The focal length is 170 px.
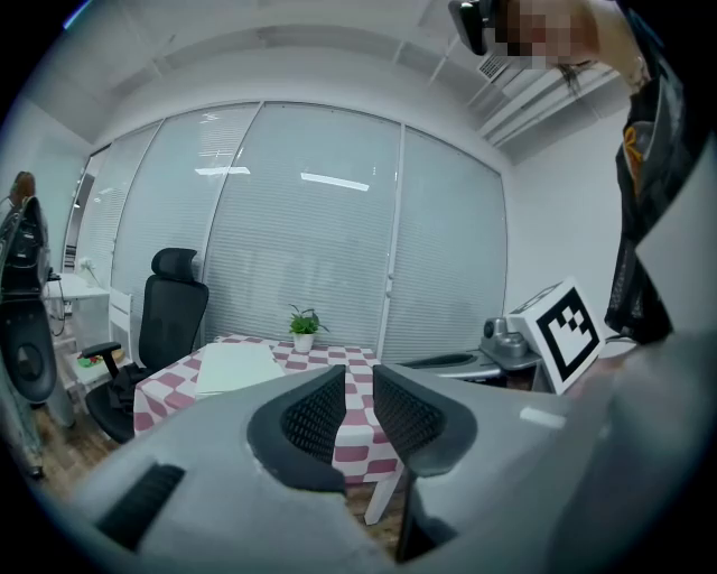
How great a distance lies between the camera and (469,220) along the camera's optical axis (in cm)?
113.7

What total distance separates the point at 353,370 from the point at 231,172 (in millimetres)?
1333

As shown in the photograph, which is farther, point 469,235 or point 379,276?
point 469,235

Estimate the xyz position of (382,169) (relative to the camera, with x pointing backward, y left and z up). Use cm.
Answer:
(-99.2, -15.4, 76.3)

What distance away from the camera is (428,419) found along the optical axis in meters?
0.059

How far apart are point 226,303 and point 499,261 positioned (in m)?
2.019

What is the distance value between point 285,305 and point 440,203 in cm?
123.4

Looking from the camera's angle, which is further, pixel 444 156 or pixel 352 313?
pixel 444 156

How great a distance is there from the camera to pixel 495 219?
121.1cm

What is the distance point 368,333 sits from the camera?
0.977 metres

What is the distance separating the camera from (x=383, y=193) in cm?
99.3

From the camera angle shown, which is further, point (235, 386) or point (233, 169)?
point (233, 169)

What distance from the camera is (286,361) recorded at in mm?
635

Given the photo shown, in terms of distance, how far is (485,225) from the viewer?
3.861 ft

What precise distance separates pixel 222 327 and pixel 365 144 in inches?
58.97

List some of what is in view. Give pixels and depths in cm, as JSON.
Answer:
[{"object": "slab", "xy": [235, 366], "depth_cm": 44.1}]

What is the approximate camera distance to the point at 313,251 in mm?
916

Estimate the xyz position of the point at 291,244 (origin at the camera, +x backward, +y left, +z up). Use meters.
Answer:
(-0.894, 0.377, 0.222)
